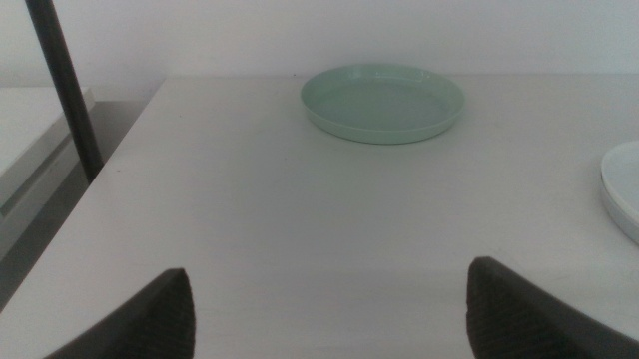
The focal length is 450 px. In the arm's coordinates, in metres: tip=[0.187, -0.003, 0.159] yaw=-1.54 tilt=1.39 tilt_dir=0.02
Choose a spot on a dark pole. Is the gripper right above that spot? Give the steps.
Dark pole: pixel (65, 90)
Where the gripper would land: below the image
Error right in the image ≈ -0.219 m
Error up in the image ≈ 0.296 m
Image right, in the arm's axes = (cos(yaw), sin(yaw)) = (cos(-1.54), sin(-1.54)) = (0.031, -1.000)
Image up, in the arm's axes = (-sin(yaw), cos(yaw)) = (1.000, 0.031)
Move = error right · image right + error up · image up = -0.219 · (0.031, -1.000) + 0.296 · (1.000, 0.031) = (0.289, 0.228) m
Goal = tip + move = (0.187, -0.003) + (0.289, 0.228) = (0.476, 0.225) m
Distance to move = √(0.289² + 0.228²) = 0.368 m
Lined up (within 0.02 m)? 0.368 ≥ 0.02, so no
